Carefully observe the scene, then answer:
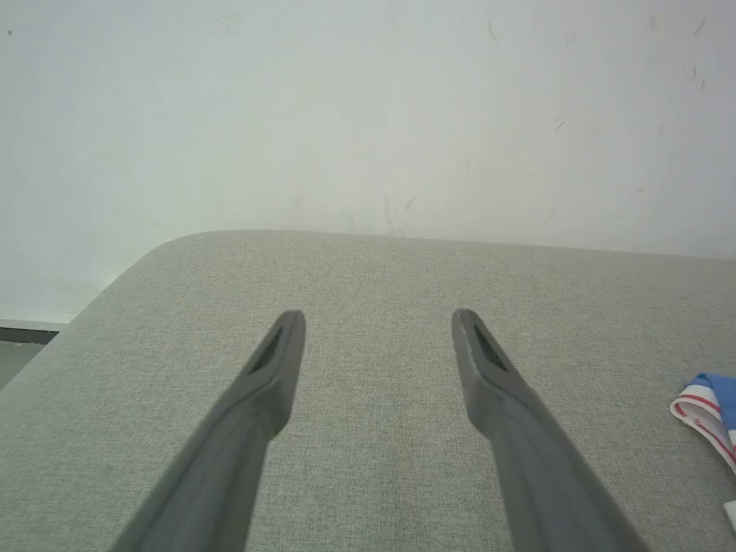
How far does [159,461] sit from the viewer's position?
0.226 metres

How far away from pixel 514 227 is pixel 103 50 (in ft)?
2.117

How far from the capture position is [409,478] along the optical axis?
206mm

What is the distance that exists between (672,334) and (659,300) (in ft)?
0.160

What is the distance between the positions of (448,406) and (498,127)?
428 mm

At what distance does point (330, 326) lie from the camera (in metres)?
0.309

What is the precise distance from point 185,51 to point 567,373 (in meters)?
0.582

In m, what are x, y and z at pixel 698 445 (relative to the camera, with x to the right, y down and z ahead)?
(0.196, 0.102, 0.208)

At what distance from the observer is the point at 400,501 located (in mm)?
198

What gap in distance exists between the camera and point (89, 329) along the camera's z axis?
33.0 cm

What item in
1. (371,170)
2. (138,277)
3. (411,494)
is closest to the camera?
(411,494)

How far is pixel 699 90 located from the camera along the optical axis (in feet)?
1.506

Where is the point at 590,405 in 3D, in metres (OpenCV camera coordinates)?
(0.142, 0.083, 0.233)

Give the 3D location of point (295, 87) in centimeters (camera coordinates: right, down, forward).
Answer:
(-10.0, -25.9, 51.6)

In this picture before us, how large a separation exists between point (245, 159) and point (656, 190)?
637 millimetres

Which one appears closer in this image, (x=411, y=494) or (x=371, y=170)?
(x=411, y=494)

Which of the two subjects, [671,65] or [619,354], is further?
[671,65]

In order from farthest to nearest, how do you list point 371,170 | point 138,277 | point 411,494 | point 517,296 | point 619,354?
point 371,170 > point 138,277 > point 517,296 > point 619,354 > point 411,494

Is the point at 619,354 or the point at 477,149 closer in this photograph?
the point at 619,354

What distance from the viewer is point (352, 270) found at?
0.388 metres

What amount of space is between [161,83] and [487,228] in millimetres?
527

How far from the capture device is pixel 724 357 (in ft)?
0.855

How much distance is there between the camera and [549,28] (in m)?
0.442
